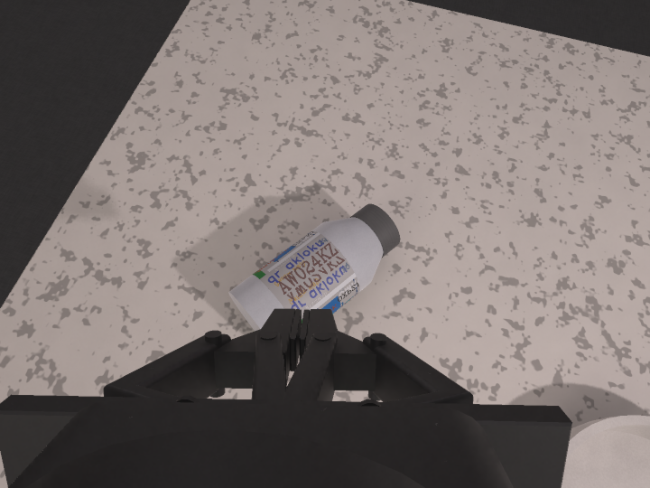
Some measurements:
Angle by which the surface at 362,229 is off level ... 25 degrees
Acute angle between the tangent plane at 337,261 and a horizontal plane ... 16 degrees
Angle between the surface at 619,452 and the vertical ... 90 degrees
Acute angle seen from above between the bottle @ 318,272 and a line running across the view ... 41 degrees
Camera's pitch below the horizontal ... 65 degrees
